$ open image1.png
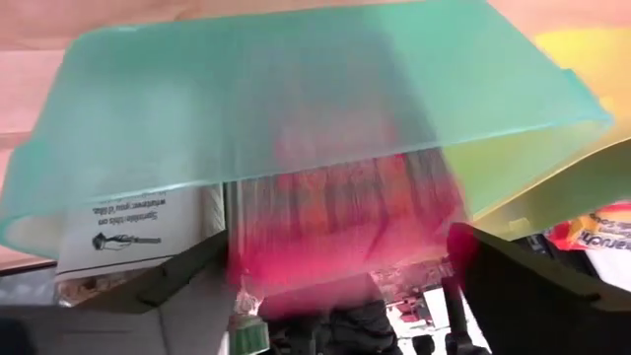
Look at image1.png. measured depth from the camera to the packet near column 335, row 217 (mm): 89
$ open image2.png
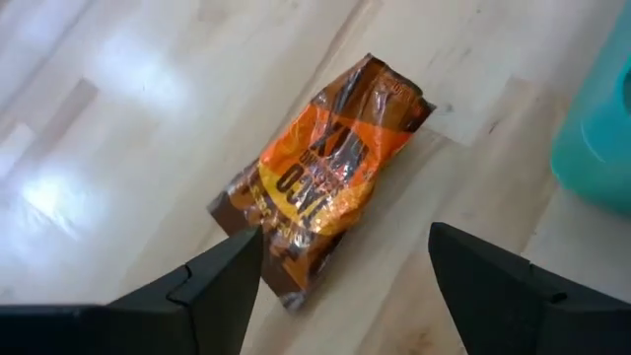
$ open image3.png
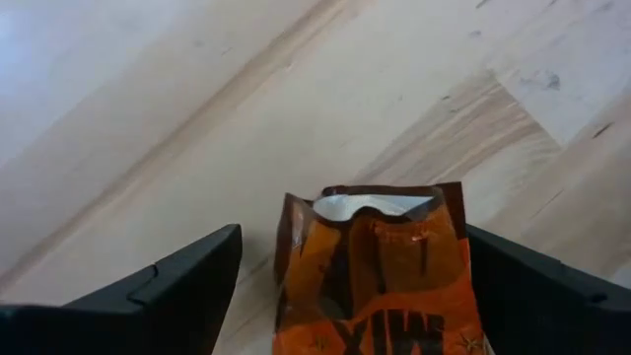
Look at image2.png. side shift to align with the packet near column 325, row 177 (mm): 7 to the left
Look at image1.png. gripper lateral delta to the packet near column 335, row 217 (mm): 5 to the left
